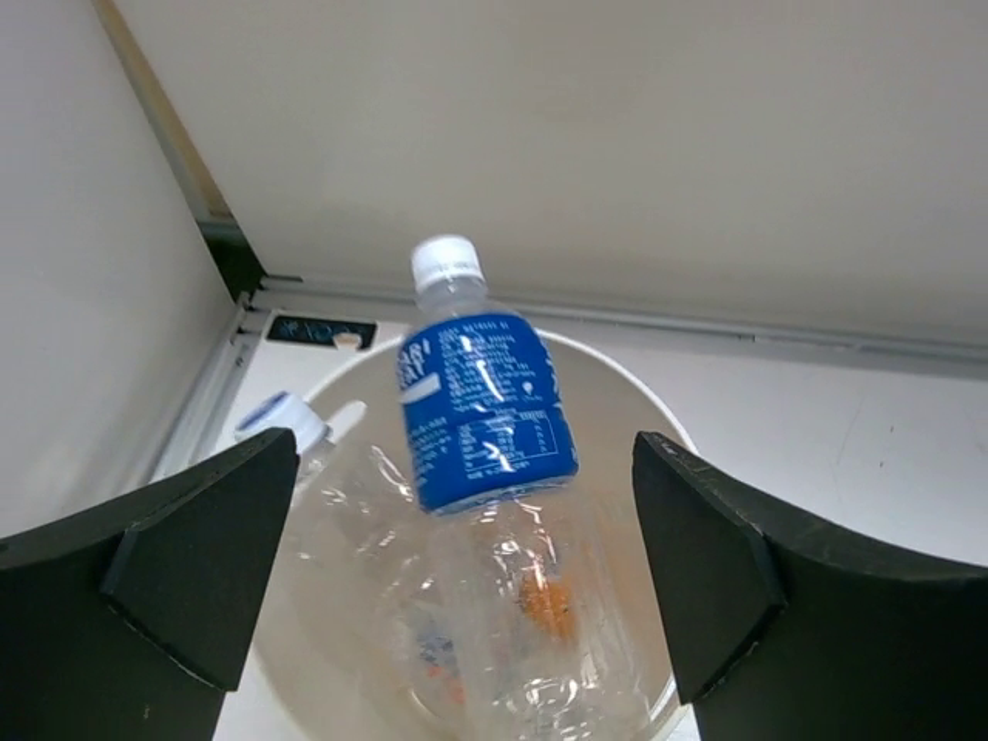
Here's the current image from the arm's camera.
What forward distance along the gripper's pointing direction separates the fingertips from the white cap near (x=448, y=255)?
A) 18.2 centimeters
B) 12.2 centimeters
B
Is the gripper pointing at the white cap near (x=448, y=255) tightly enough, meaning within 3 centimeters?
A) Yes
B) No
B
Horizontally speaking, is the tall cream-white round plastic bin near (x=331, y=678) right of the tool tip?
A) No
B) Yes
A
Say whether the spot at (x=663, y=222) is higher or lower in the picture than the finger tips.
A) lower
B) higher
B
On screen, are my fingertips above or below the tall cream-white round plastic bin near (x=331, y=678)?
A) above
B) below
A
